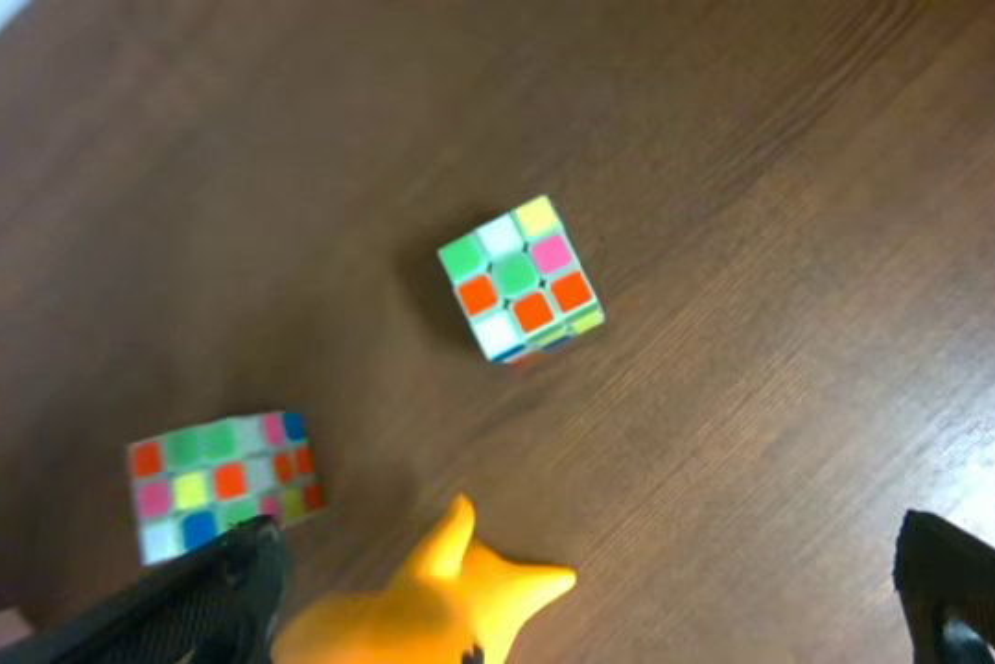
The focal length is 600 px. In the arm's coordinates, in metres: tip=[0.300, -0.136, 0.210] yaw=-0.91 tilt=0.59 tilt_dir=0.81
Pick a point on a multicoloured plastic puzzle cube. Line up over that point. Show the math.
Multicoloured plastic puzzle cube: at (529, 303)
Spot straight below the gripper: (617, 462)
Error right in the image ≈ -0.037 m
Error up in the image ≈ 0.072 m
Image right, in the arm's axes = (cos(yaw), sin(yaw)) = (cos(-0.91), sin(-0.91)) = (0.614, -0.790)
Image up, in the arm's axes = (-sin(yaw), cos(yaw)) = (0.790, 0.614)
Move = error right × image right + error up × image up = -0.037 × (0.614, -0.790) + 0.072 × (0.790, 0.614) = (0.034, 0.073) m
New position = tip + move = (0.300, -0.136) + (0.034, 0.073) = (0.334, -0.063) m
Length of the move = √(0.034² + 0.073²) = 0.081 m
Lined up before moving (within 0.02 m)? 0.081 ≥ 0.02, so no
